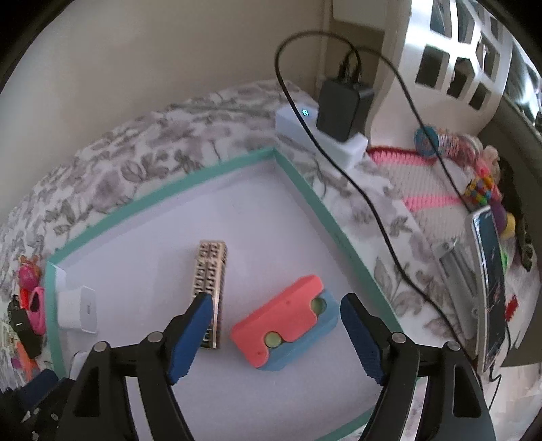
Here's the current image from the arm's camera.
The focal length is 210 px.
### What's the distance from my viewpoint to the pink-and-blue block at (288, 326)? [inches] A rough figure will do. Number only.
5

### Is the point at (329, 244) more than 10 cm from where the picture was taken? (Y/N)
Y

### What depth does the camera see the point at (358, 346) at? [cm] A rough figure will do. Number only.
8

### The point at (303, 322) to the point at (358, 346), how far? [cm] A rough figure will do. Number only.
5

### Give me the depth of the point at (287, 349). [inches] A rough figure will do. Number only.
5

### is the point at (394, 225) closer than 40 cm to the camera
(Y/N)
Y

